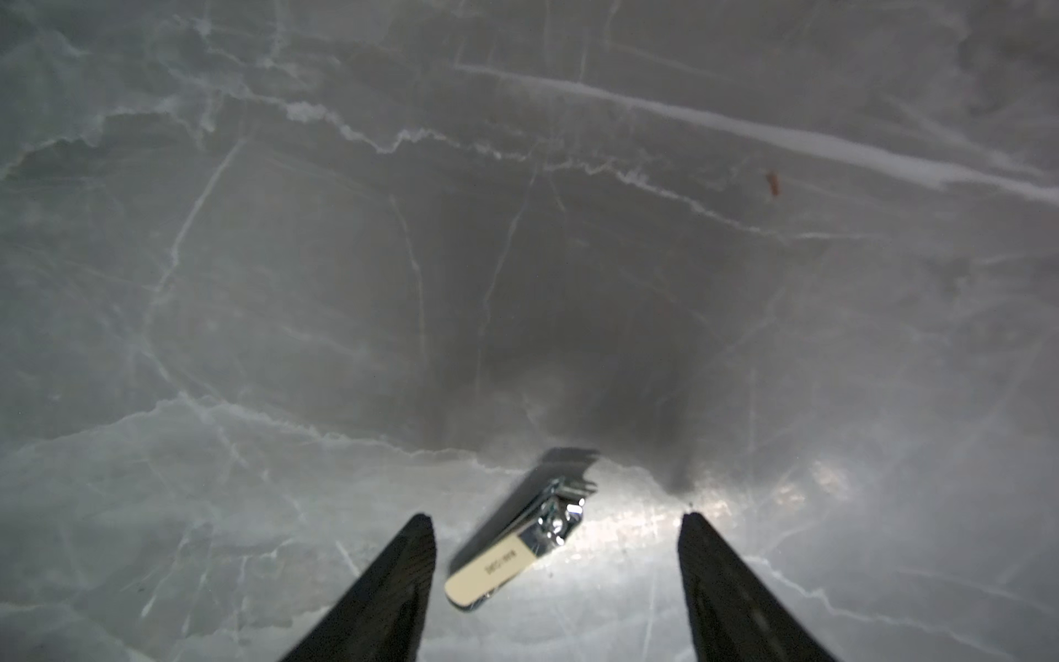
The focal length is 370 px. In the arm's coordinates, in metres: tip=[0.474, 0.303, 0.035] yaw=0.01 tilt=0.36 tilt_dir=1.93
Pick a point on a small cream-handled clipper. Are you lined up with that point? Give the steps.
Small cream-handled clipper: at (518, 550)
Going straight down, the gripper lands at: (547, 495)
Offset right in the picture ≈ -0.008 m
Offset up in the picture ≈ -0.017 m
Picture right, in the arm's axes = (cos(yaw), sin(yaw)) = (cos(0.01), sin(0.01)) = (1.000, 0.010)
Picture up, in the arm's axes = (-sin(yaw), cos(yaw)) = (-0.010, 1.000)
Move = offset right * picture right + offset up * picture up = -0.008 * (1.000, 0.010) + (-0.017) * (-0.010, 1.000) = (-0.008, -0.017) m
Goal = tip + move = (0.474, 0.303) + (-0.008, -0.017) = (0.466, 0.286) m
Distance to move = sqrt((-0.008)^2 + (-0.017)^2) = 0.019 m
Lined up (within 0.02 m)? 0.019 < 0.02, so yes
